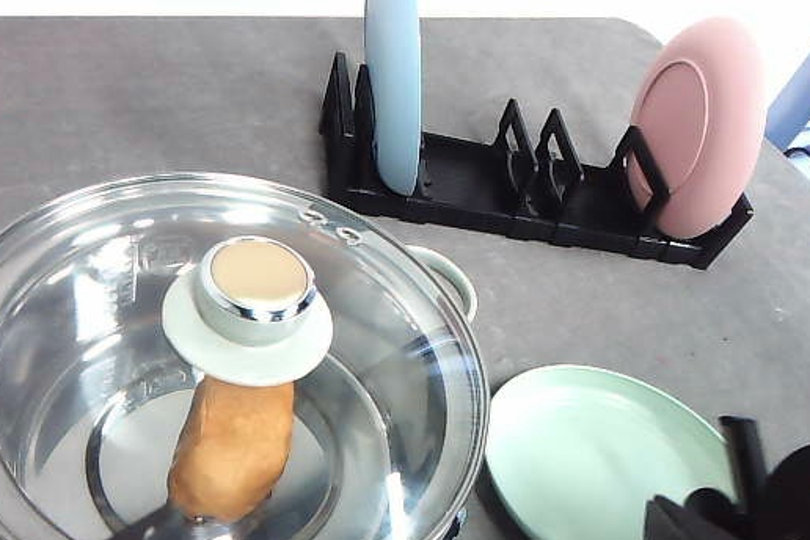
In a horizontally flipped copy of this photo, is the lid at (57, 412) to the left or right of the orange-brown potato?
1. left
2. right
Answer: 2
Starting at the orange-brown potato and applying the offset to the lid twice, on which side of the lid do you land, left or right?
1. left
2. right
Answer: 1
